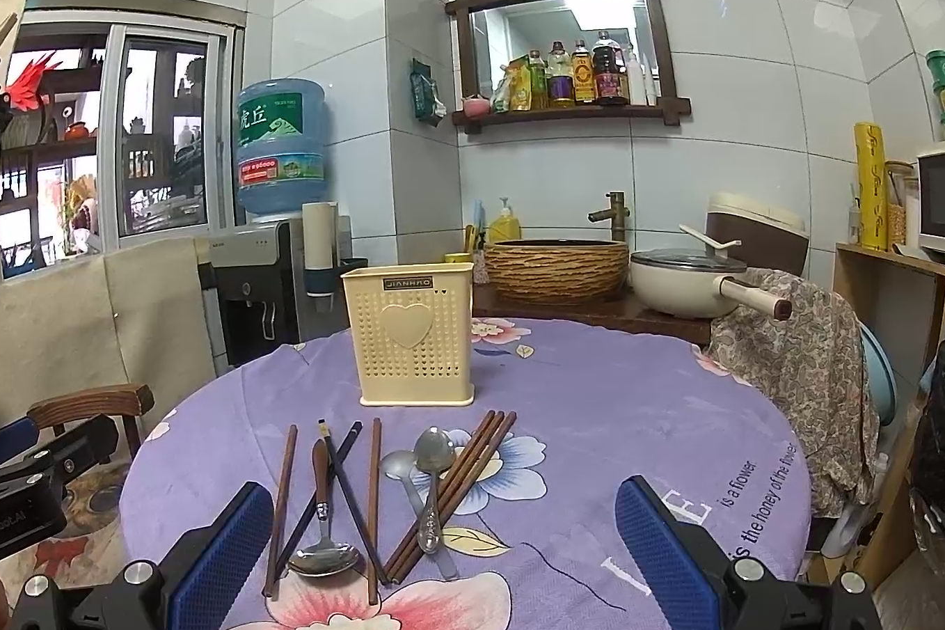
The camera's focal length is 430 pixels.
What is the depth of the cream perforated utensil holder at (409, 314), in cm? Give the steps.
Physical span ≈ 13.3 cm
Edge pixels: (352, 335), (471, 334)
Apparent span = √((471 - 352)² + (335 - 334)²) = 119 px
Depth = focal length × physical span / apparent span = 430 × 13.3 / 119 = 48.1 cm
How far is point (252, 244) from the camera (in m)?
0.99
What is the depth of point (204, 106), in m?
1.01
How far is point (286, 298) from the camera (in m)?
1.02
